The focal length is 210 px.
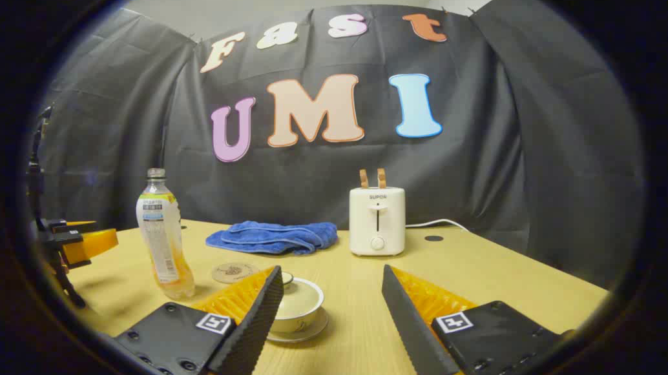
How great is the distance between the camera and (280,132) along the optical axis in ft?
2.528

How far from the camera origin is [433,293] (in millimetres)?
97

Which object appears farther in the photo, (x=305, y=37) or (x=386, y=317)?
(x=305, y=37)

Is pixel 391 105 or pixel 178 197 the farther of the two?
pixel 178 197

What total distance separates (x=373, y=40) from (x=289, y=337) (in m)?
1.105

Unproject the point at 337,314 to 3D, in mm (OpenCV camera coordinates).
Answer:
(4, 186, 220)

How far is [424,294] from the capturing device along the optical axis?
0.099 metres

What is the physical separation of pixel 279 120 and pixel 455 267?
79.8 centimetres

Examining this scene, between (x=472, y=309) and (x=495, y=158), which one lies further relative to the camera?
(x=495, y=158)

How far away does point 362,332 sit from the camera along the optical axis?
0.177 m

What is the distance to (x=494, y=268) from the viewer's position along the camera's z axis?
27.4cm

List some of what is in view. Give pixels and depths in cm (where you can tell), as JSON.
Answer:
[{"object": "table", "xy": [504, 272]}, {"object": "lid", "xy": [288, 279]}, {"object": "water bottle", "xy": [163, 236]}, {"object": "teacup", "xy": [300, 303], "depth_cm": 16.8}, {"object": "blue cloth", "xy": [274, 237], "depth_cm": 47.3}]

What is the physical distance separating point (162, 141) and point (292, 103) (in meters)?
0.794

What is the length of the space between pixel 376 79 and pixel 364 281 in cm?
78.6

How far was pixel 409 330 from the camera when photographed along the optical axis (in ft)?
0.250

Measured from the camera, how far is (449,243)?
0.478m

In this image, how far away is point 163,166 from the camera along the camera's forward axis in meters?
0.857

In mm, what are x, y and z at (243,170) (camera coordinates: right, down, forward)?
(-379, -82, 810)
